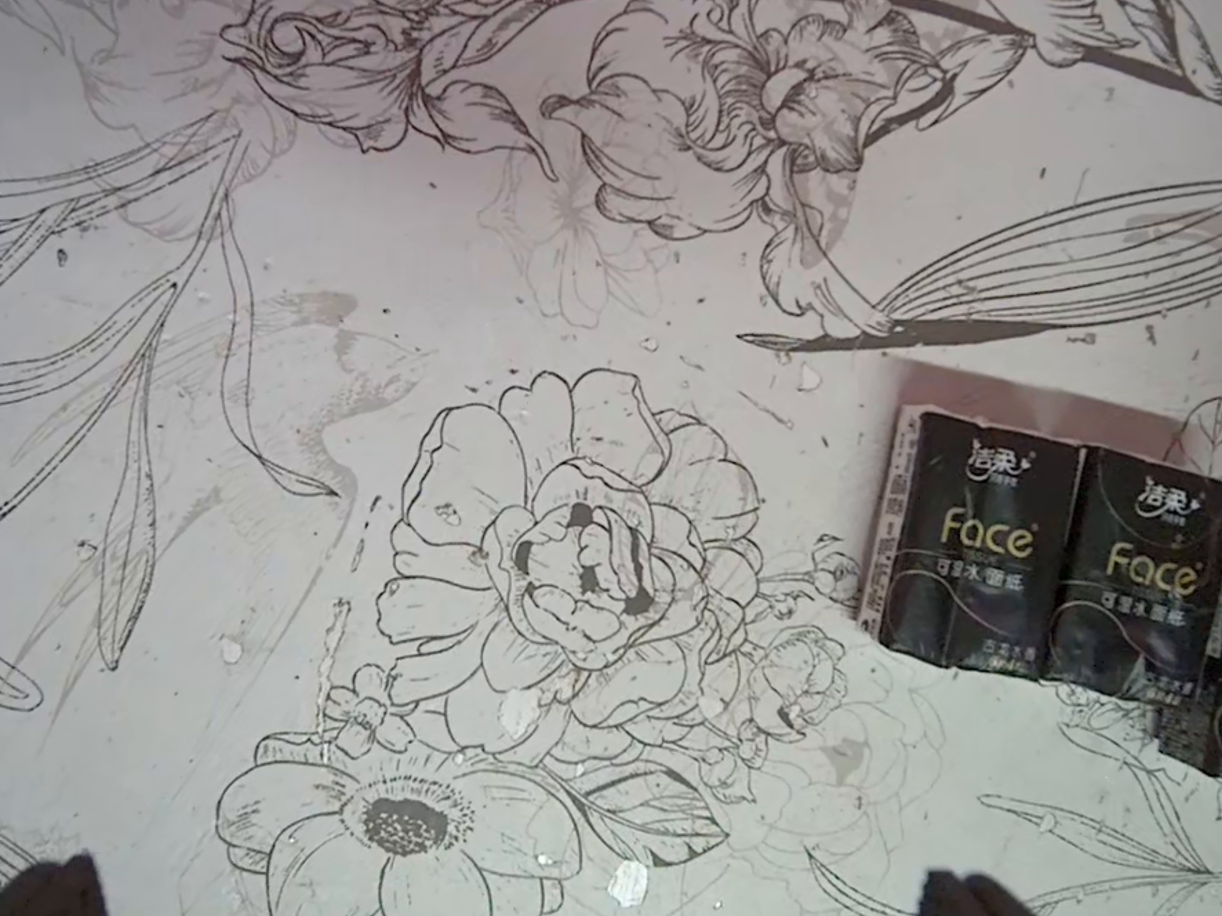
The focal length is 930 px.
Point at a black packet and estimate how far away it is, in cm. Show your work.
Pixel: (1152, 519)
Edge pixels: (1119, 695), (1164, 465)
Span in pixels = √((1164 - 1119)² + (695 - 465)²) = 234 px
Actual span ≈ 6.0 cm
Depth = focal length × actual span / span in pixels = 930 × 6.0 / 234 = 23.8 cm
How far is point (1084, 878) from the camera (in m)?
0.280
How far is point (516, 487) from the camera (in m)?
0.253
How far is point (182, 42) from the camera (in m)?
0.238
